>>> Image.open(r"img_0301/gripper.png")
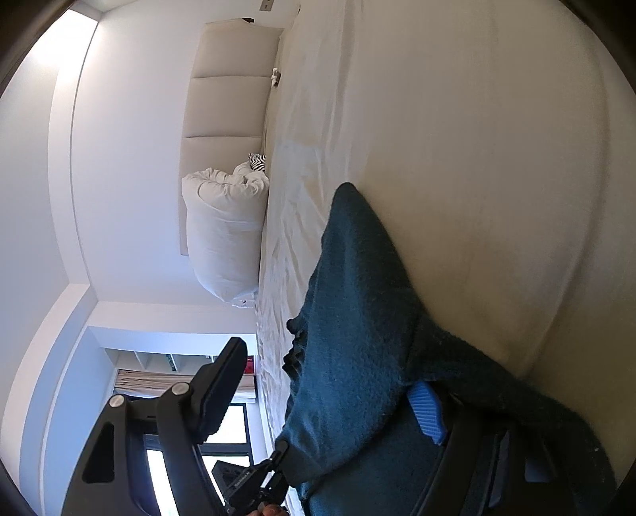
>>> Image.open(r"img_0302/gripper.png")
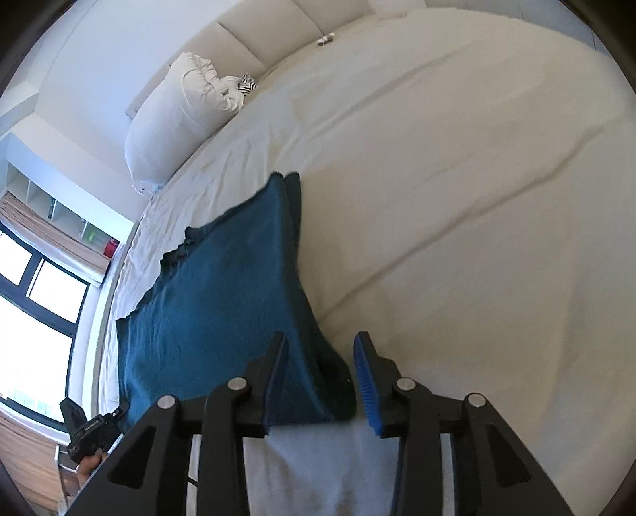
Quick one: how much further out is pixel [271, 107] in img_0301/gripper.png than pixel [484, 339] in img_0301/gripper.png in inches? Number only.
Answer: 45.0
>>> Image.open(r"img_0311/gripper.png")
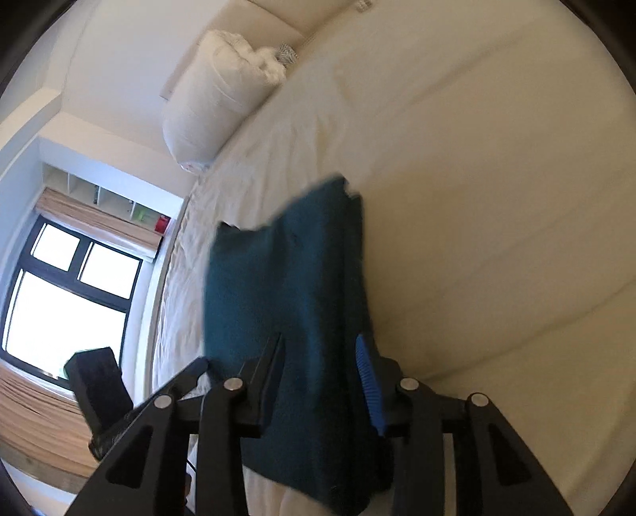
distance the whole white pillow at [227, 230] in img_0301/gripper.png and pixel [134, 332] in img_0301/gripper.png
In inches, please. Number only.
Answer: 72.9
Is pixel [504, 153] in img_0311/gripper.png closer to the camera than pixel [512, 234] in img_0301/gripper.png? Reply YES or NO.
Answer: NO
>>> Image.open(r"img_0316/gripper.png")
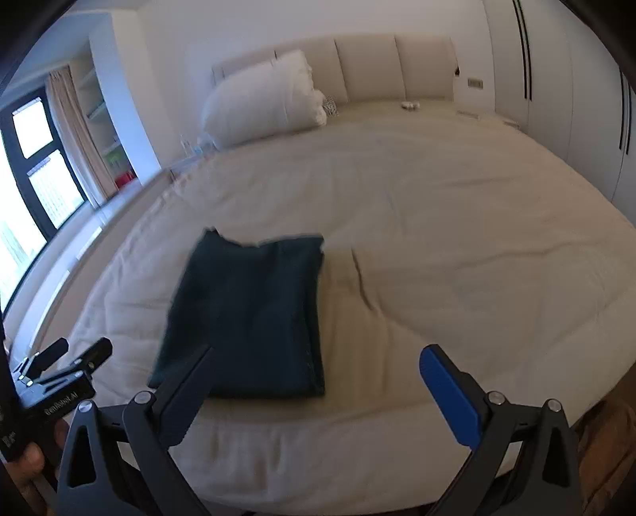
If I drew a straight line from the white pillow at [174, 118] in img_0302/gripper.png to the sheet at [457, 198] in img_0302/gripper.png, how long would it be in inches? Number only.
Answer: 49.2
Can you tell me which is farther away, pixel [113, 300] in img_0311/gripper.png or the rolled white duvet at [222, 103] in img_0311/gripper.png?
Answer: pixel [113, 300] in img_0311/gripper.png
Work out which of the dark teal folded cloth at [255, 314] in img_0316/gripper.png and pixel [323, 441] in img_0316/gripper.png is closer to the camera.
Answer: pixel [323, 441] in img_0316/gripper.png
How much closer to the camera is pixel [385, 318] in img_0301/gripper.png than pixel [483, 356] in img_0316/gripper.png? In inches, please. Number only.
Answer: 3.3
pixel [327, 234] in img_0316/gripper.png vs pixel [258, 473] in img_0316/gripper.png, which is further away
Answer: pixel [327, 234] in img_0316/gripper.png
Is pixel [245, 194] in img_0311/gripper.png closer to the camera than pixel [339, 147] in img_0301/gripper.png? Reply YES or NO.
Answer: NO
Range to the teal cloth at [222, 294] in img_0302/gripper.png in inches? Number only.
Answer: 8.8
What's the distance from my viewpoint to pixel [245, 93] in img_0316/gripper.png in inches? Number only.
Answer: 39.3
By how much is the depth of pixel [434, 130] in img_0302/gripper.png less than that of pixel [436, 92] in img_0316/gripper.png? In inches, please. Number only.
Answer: 52.4
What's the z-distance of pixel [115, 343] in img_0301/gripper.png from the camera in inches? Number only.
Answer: 77.0
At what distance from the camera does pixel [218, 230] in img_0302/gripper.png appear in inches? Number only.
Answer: 11.7
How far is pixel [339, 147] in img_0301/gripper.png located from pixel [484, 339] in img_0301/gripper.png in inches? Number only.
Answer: 8.9
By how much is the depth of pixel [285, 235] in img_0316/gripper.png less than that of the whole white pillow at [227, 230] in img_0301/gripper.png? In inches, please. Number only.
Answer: 27.2
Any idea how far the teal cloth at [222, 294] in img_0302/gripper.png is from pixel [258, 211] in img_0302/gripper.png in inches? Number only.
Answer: 4.0
